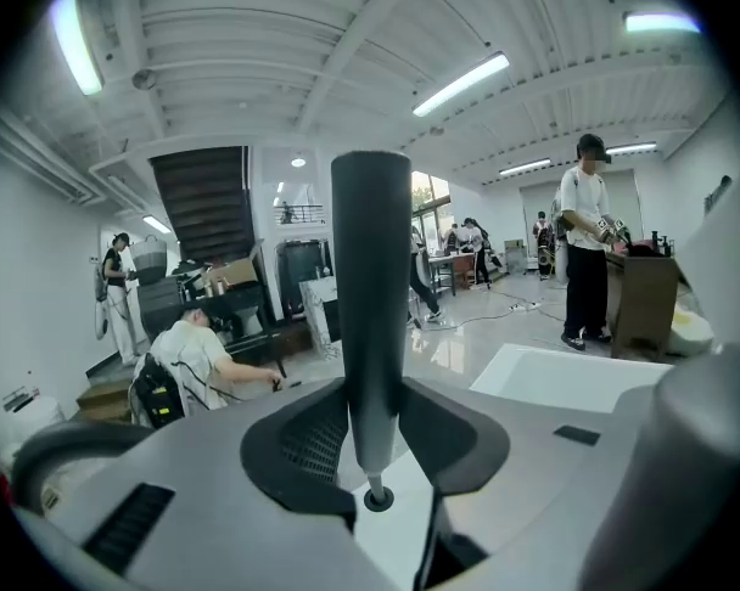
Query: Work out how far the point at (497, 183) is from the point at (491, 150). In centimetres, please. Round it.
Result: 235 cm
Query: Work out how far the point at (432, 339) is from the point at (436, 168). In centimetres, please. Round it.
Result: 579 cm
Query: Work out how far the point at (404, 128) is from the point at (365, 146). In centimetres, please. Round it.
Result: 101 cm
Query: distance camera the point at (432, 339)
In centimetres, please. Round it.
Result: 272 cm
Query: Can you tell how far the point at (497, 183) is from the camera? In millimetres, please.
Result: 5878 mm
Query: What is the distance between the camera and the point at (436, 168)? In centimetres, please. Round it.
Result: 528 cm
